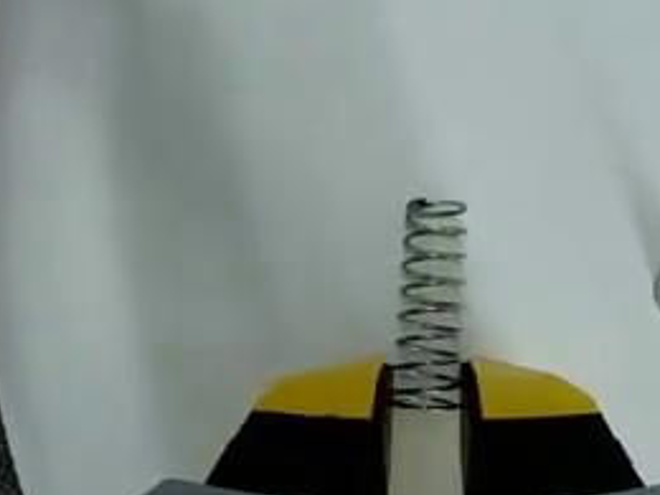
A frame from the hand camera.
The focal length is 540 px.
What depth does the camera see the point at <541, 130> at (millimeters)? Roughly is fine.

Its depth is about 140 mm.

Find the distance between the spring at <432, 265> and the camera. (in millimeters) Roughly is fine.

That's 135 mm.

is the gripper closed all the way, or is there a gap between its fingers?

there's a gap between them

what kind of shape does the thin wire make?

a coil of repeated loops

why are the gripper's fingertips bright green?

they're not green, they're yellow and black

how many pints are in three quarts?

there are six pints in three quarts.

